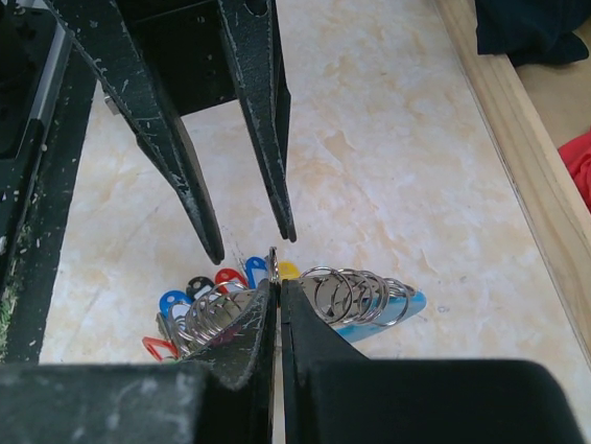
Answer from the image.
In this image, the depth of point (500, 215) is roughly 407 mm.
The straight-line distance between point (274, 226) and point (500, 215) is 228 mm.
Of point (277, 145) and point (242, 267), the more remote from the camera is point (242, 267).
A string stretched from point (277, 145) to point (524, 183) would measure 360 mm.
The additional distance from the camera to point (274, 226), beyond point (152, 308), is 53 mm.
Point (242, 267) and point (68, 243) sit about 140 mm from each other.
